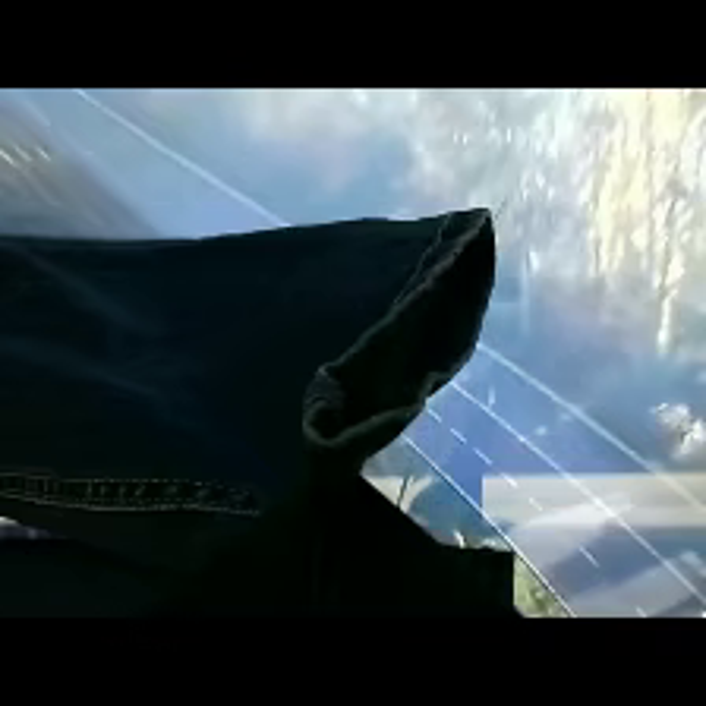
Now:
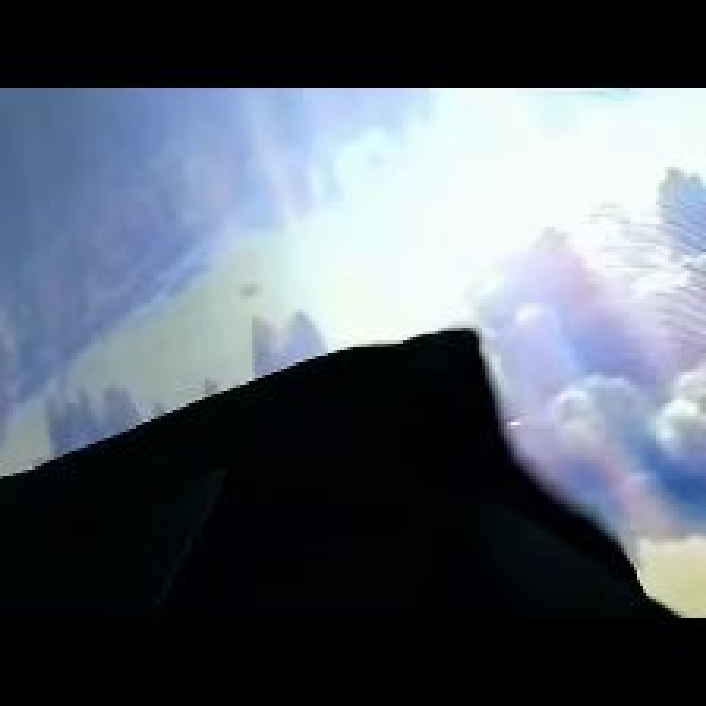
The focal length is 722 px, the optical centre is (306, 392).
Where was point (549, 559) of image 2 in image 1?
on the gripper
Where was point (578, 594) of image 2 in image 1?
on the gripper
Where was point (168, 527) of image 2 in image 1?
on the gripper
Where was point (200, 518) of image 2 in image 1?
on the gripper
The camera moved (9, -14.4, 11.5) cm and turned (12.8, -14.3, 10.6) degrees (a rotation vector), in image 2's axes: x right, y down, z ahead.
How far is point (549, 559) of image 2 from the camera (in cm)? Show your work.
Match in image 1: it moves with the camera, so can't triangulate
Depth: about 11.8 cm
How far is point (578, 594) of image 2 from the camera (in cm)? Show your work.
Match in image 1: it moves with the camera, so can't triangulate
Depth: about 10.7 cm
